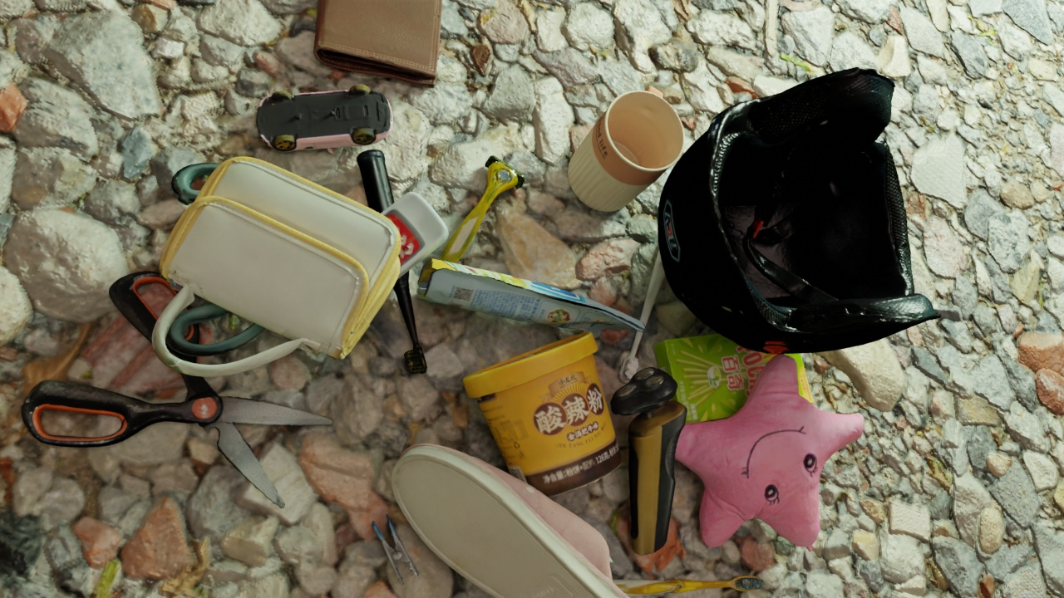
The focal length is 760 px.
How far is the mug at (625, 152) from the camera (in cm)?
75.9
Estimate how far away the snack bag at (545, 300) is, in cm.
67.5
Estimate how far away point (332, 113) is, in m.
0.69
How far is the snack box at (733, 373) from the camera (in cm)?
76.9
